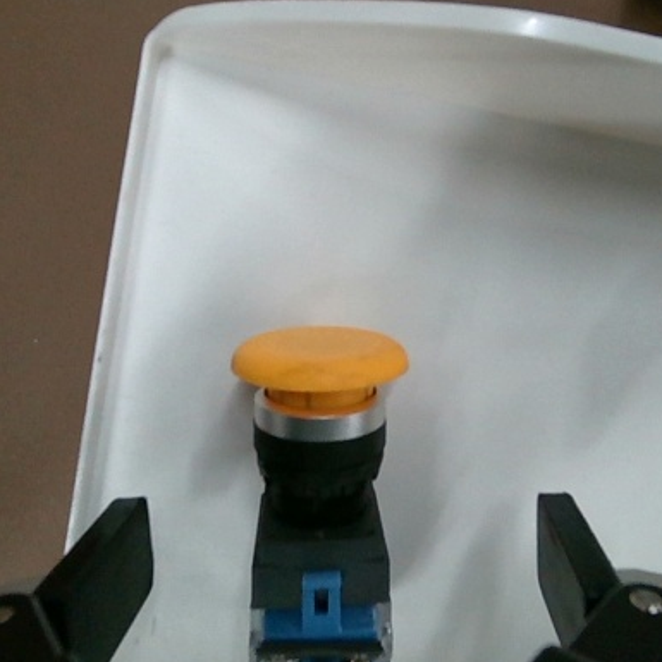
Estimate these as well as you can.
Compute the distance between the fingertips and the button located at x=320, y=496. Tell me briefly.
Estimated at 0.024 metres.
